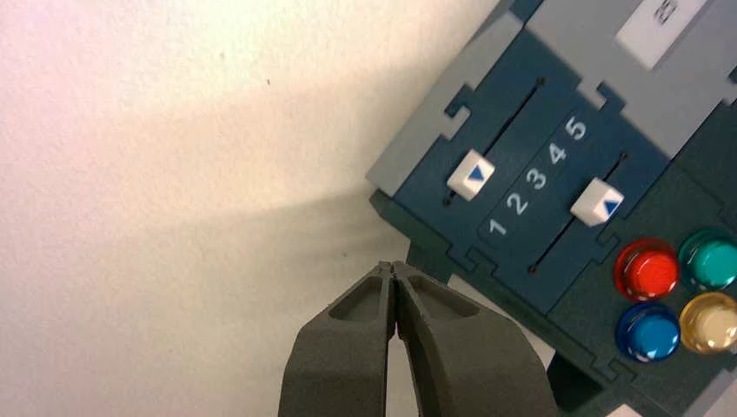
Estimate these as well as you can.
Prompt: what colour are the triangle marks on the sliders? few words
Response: Blue

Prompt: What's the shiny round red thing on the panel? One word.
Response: Button

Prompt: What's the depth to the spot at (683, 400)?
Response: 20.2 cm

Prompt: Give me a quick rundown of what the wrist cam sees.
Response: A dark and grey control panel sits at an angle on the right, with two white sliders beside a 1 to 5 scale and a cluster of round coloured buttons in the lower right. The rest of the view is mostly a plain pale surface with some shadow on it. Dark gripper fingers come in from the bottom edge, close together.

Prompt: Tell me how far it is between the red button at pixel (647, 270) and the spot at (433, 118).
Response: 12.8 cm

